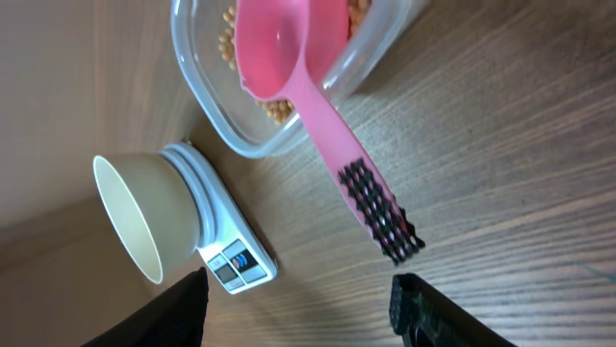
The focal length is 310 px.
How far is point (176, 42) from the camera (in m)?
0.202
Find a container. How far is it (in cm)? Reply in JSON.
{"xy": [227, 99], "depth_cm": 21.3}
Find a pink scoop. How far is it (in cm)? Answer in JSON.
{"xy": [292, 32], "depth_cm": 17.7}
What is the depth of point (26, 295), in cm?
87.3
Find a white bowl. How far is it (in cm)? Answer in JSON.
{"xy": [148, 201], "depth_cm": 31.5}
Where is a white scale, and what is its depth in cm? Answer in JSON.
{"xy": [241, 263], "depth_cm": 39.3}
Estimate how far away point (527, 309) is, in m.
0.182
